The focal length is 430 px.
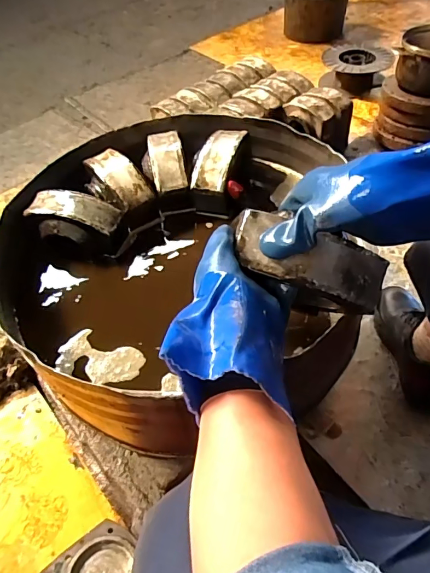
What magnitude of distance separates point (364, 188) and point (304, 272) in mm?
95

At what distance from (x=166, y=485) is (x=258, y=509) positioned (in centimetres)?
40.8

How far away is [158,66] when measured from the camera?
6.079ft

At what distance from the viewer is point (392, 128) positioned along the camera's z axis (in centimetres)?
124.5

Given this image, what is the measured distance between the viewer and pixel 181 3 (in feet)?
7.511

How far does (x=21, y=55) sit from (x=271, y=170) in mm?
1900

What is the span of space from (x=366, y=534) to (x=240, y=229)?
271mm

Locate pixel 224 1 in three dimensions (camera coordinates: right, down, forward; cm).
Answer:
(4.6, -145.3, 217.7)

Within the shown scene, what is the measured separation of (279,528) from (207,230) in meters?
0.575

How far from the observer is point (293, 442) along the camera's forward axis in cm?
29.2

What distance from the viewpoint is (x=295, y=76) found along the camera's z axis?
131.7 centimetres

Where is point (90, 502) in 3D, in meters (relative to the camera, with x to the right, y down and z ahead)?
(-0.233, 0.405, 0.801)

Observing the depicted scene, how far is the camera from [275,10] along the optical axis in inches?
80.51

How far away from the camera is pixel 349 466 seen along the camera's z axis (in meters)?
0.771

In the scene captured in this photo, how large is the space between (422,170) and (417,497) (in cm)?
64.2

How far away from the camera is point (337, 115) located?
1221mm

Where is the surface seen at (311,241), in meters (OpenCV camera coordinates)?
(0.087, -0.041, 0.387)

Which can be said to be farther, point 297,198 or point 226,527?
point 297,198

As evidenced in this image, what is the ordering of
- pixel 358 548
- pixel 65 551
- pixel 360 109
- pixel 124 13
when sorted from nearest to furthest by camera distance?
pixel 358 548 < pixel 65 551 < pixel 360 109 < pixel 124 13

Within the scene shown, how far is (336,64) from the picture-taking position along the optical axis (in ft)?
5.002

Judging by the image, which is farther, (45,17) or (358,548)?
(45,17)

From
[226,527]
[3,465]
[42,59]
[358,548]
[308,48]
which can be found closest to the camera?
[226,527]

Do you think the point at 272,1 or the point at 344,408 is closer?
the point at 344,408
